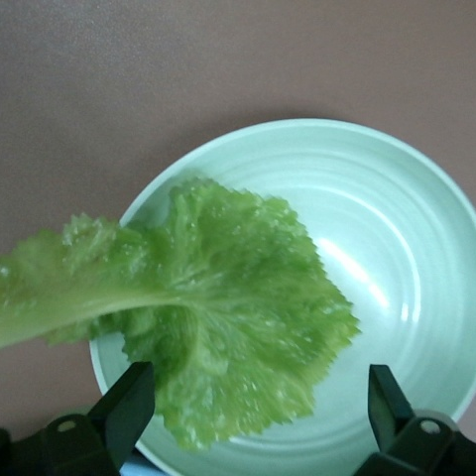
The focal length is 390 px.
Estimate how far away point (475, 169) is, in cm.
20.9
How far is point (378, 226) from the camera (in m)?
0.201
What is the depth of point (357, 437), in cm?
22.1
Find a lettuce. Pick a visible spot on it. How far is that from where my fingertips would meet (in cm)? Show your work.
Where the fingertips would meet: at (260, 387), depth ~ 16.4 cm
Lettuce: at (227, 307), depth ~ 18.4 cm
Ahead = object depth - fingertip depth = 18.4 - 16.4 = 2.0 cm
Right of the fingertips ~ -1.7 cm
Down from the fingertips ~ -3.1 cm
Total distance = sqrt(ahead**2 + right**2 + down**2) = sqrt(2.0**2 + (-1.7)**2 + (-3.1)**2) = 4.1 cm
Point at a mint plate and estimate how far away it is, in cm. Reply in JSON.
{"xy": [420, 248], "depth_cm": 20.4}
